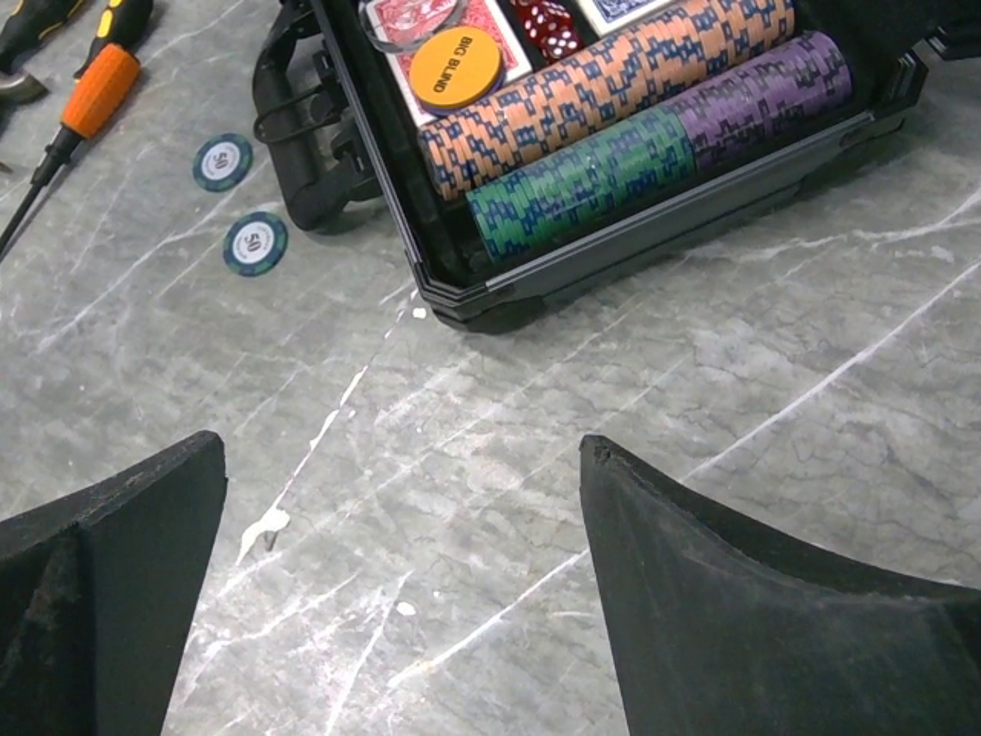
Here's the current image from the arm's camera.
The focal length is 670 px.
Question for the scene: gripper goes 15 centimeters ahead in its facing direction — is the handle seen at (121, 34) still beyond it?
Yes.

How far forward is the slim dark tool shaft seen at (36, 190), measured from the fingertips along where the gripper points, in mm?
288

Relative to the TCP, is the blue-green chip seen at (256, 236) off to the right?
No.

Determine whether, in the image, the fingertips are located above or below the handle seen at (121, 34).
Below.

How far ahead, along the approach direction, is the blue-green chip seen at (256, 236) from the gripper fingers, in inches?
8.6

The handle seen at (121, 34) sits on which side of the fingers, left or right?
left

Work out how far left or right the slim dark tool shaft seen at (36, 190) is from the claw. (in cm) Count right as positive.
-25.3

